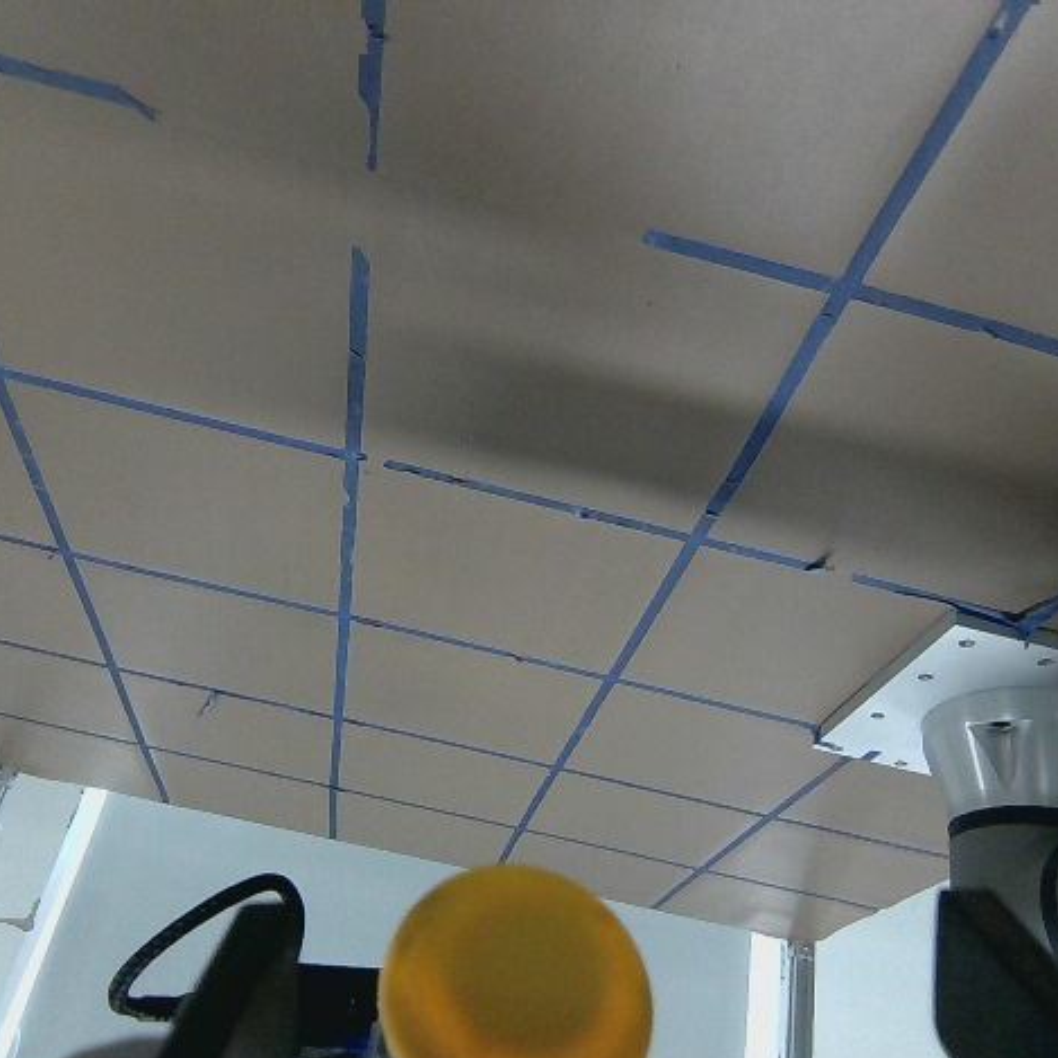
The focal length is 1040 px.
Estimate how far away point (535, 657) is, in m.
0.898
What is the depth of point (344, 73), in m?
0.453
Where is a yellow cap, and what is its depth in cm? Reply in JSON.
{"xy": [515, 980], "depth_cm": 14.4}
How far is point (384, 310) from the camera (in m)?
0.571
